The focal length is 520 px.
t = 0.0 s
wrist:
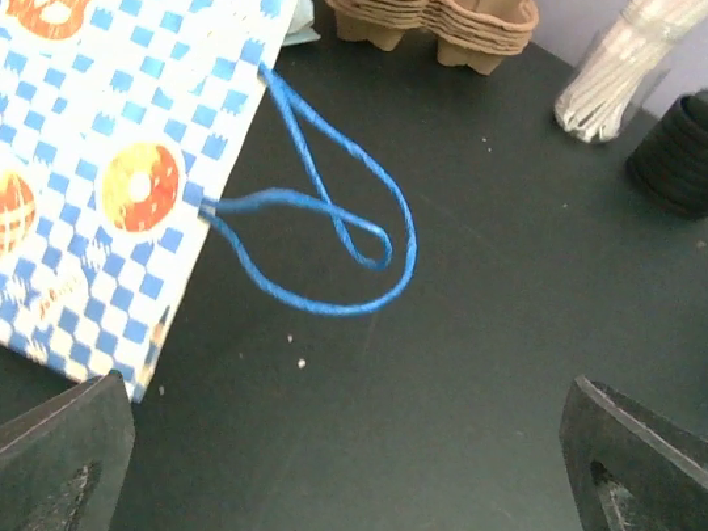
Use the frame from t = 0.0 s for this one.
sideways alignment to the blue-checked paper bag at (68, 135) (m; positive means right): -0.138
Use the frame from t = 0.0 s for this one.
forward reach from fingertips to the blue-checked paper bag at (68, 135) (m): 0.169
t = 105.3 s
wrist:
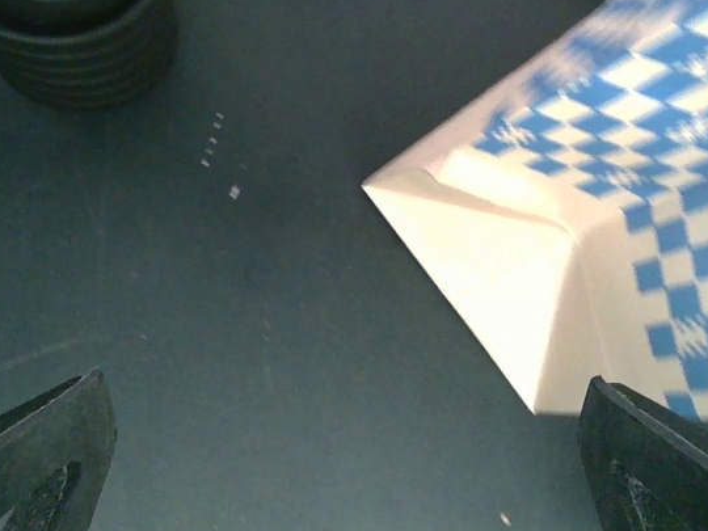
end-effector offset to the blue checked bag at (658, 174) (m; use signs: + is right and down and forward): [0.104, -0.014, 0.093]
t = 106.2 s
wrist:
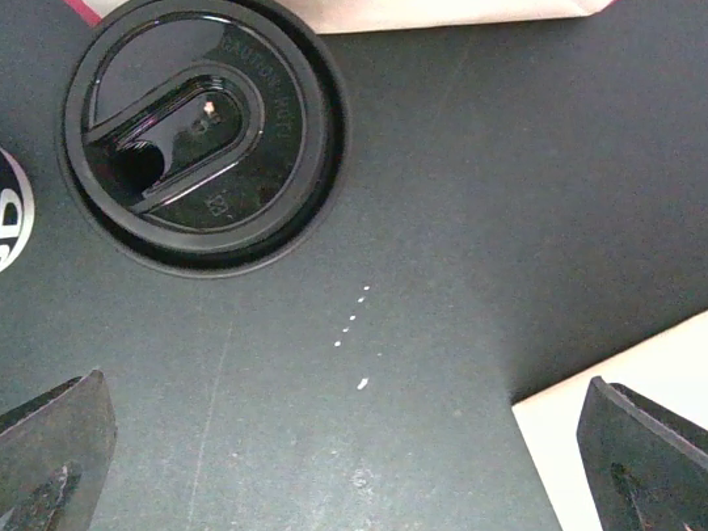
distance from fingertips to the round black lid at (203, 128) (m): 0.089
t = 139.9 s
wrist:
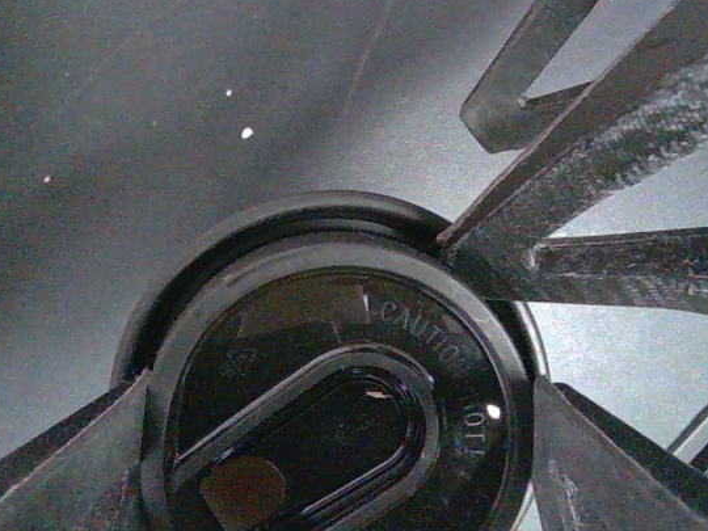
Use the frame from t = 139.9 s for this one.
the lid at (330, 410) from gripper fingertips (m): 0.005
